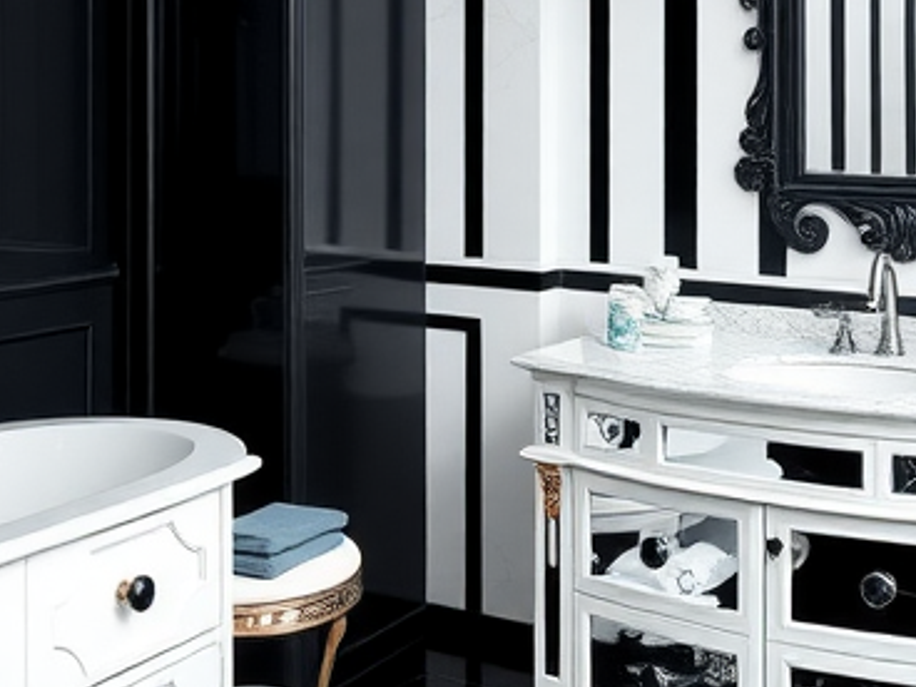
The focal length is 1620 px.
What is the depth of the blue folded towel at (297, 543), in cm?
293.0
